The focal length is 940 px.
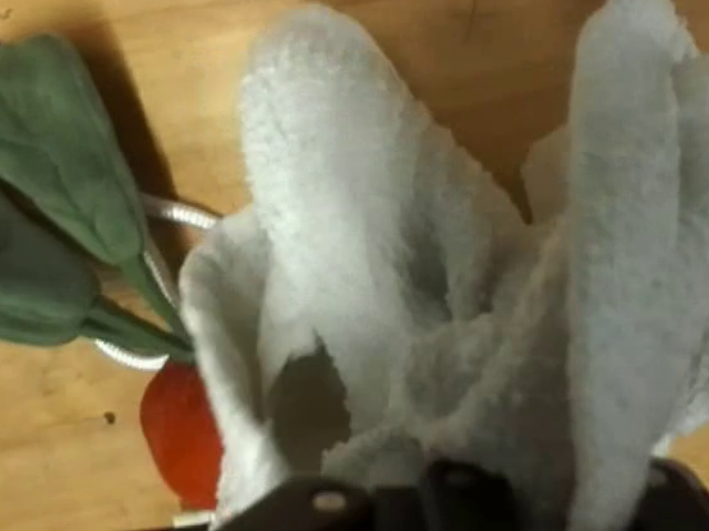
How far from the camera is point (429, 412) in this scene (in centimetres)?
15.5

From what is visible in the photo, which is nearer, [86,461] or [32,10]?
[32,10]

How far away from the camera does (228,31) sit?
317mm

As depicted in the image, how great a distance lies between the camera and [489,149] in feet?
1.09

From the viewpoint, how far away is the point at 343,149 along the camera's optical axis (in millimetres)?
181

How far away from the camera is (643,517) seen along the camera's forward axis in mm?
120

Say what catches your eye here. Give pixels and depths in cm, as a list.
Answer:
- red ball (183, 434): 32.1 cm

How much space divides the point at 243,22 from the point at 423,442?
207mm

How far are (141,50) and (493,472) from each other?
0.775 ft

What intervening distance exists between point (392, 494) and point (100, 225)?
211 millimetres

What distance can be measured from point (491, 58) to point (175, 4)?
0.348ft

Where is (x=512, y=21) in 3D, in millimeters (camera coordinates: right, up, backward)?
(51, 79, -309)

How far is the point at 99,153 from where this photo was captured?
0.30m

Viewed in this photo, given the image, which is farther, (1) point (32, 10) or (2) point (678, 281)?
(1) point (32, 10)

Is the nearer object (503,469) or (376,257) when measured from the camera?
(503,469)

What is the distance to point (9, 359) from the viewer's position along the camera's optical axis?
1.295 feet

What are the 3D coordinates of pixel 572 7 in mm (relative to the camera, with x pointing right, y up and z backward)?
(70, 82, -305)

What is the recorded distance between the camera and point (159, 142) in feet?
1.11
